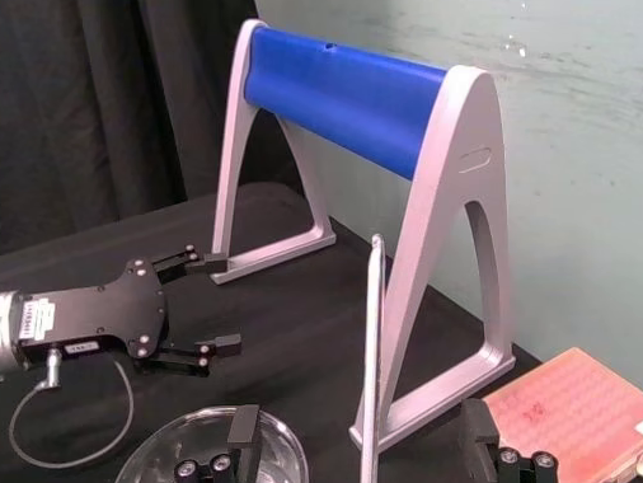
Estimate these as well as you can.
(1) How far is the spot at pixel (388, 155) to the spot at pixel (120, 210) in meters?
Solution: 0.904 m
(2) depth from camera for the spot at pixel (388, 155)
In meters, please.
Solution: 0.340 m
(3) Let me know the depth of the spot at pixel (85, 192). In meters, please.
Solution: 1.108 m
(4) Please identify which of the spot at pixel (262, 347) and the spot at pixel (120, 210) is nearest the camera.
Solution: the spot at pixel (262, 347)
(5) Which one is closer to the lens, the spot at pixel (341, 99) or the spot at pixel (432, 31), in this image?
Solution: the spot at pixel (341, 99)
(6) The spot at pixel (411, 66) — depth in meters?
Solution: 0.318 m
